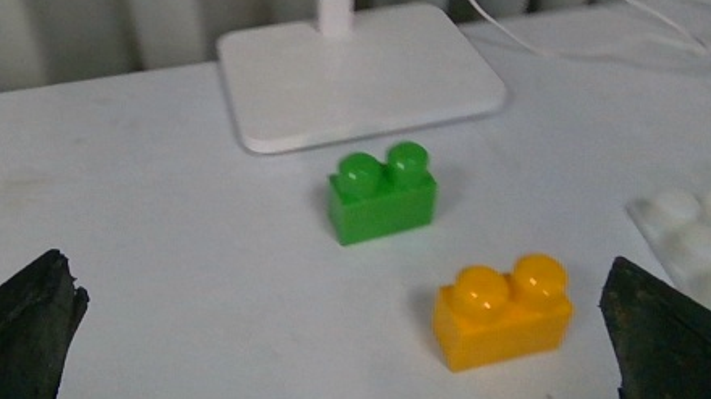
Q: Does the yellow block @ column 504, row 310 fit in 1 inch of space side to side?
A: No
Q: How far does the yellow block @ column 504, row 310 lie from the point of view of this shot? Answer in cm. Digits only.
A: 33.0
